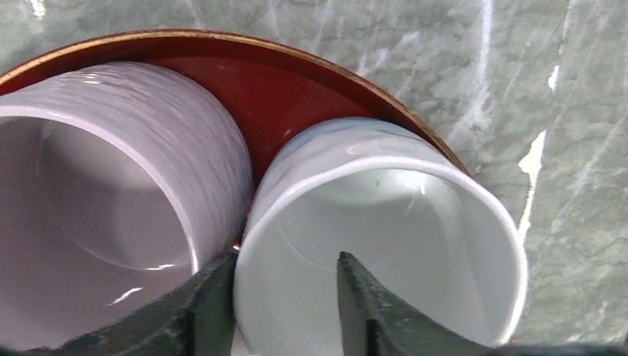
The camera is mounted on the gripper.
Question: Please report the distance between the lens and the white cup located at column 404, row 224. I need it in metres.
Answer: approximately 0.202 m

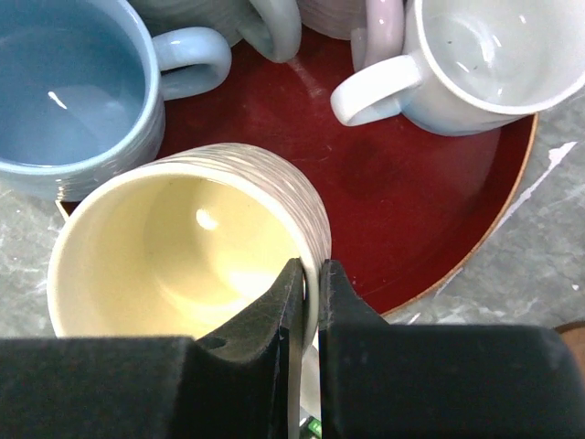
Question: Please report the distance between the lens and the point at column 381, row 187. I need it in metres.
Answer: approximately 0.254 m

